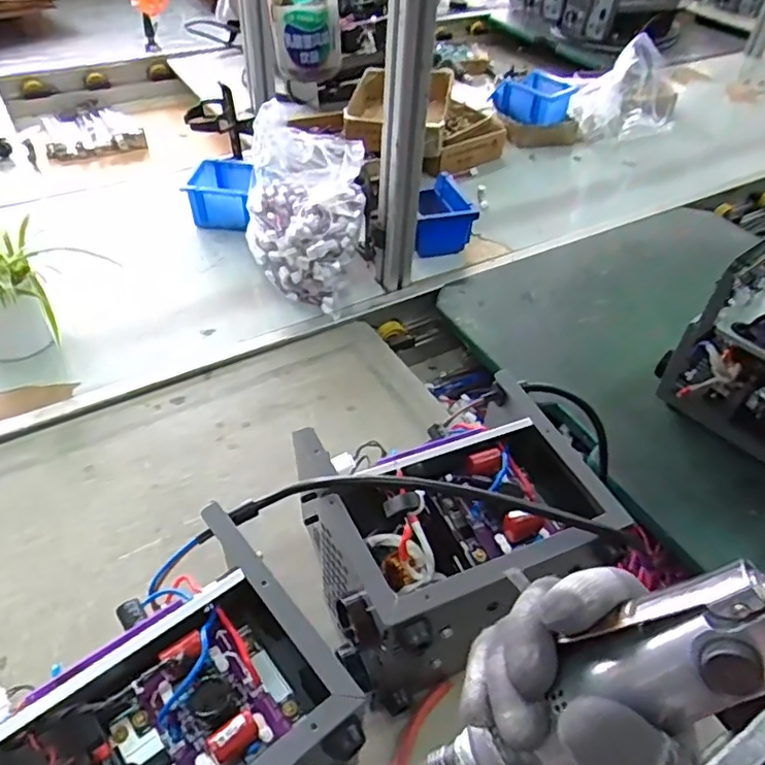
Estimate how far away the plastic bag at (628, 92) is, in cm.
123.4
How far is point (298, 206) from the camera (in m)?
0.756
